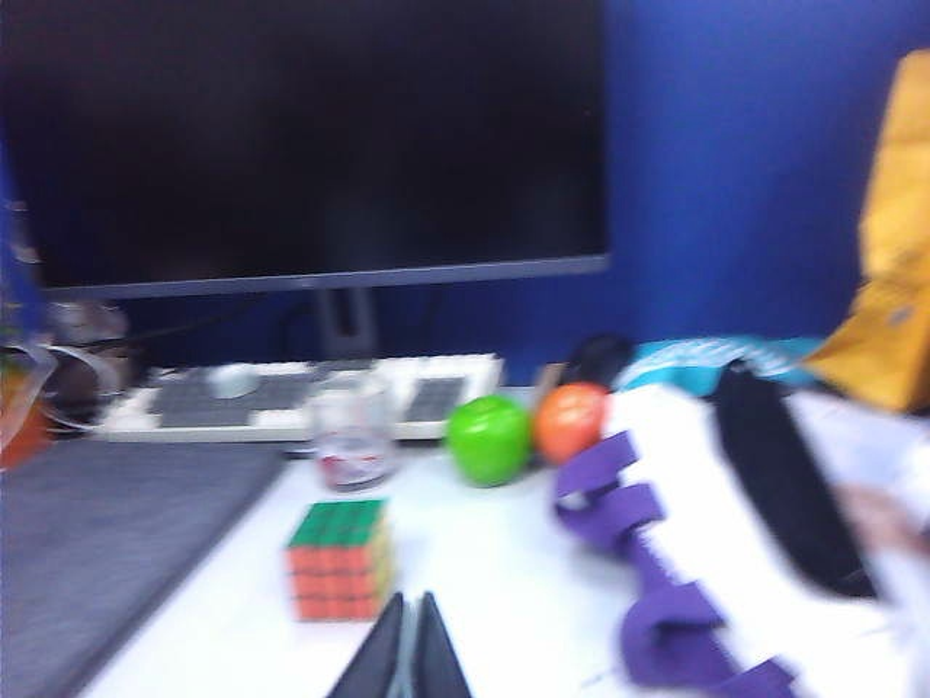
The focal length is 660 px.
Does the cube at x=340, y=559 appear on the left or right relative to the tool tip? Left
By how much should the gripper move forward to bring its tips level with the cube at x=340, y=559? About 0.231 m
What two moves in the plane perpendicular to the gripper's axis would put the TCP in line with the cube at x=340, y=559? Left by 0.082 m, down by 0.261 m
